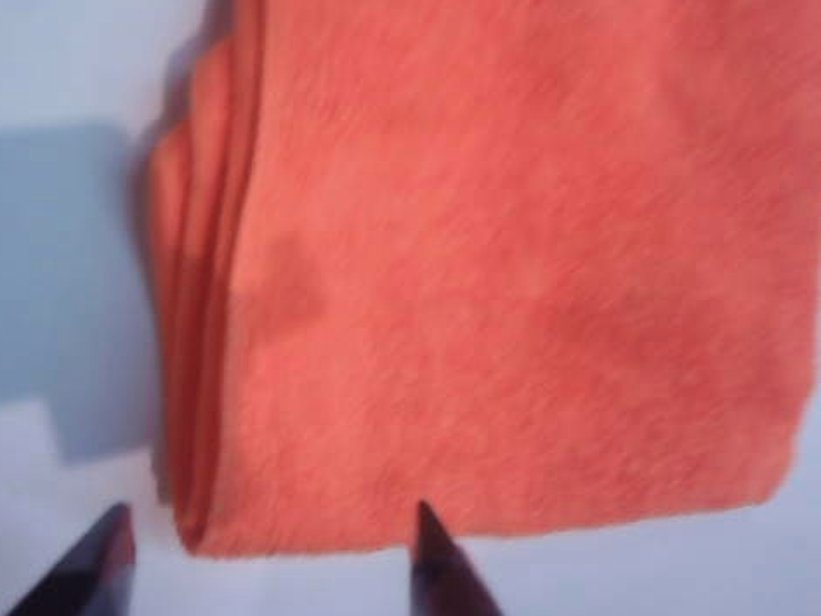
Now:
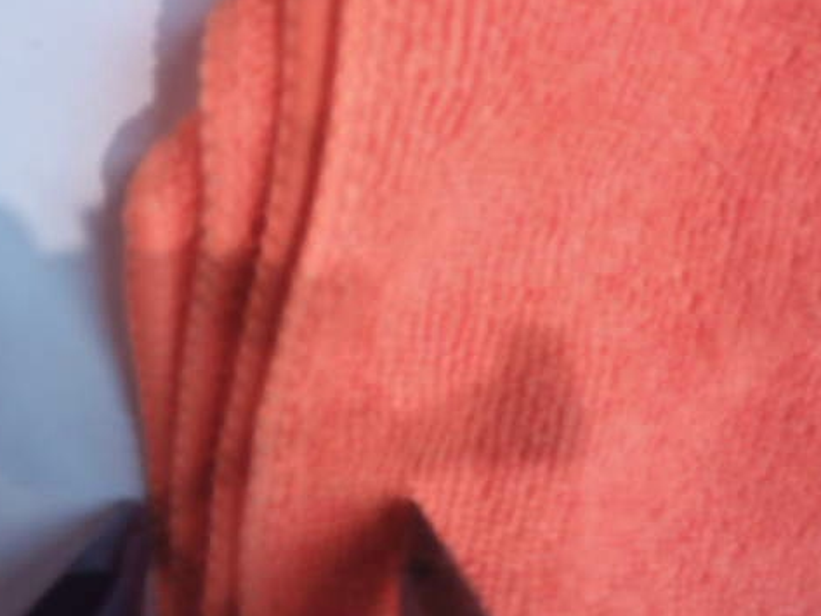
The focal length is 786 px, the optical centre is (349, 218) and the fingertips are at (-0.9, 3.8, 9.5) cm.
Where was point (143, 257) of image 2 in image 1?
[159, 196]
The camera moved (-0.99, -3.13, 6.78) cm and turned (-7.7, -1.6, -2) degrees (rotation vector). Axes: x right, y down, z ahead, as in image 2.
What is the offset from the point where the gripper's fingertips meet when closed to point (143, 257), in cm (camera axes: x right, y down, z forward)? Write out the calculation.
Same point in image 1: (159, 196)
Lens distortion: small
With the camera's turn undone = (159, 196) rotated by (7.7, 1.6, 2) degrees = (182, 83)
Disparity in y = 83 − 257 = -174 px
Pixels from centre = 83 − 218 = -135 px
Depth = (focal length × move down − pixels from centre × move ahead) ÷ disparity = (786 × (-3.13) − (-135) × 6.78) ÷ (-174) = (-2460.18 − (-915.3)) ÷ (-174) = -1544.88 ÷ (-174) = 8.9 cm
Right of the camera = (x − centre x) × depth ÷ focal length = (143 − 349) × 8.9 ÷ 786 = -2.3 cm
Down from the camera = (y − centre y) × depth ÷ focal length = (257 − 218) × 8.9 ÷ 786 = 0.4 cm
From the fingertips = (right, down, depth) − fingertips = (-2.3, 0.4, 8.9) − (-0.9, 3.8, 9.5) = (-1.4, -3.4, -0.6) cm
Is that point where the fingertips would close? no
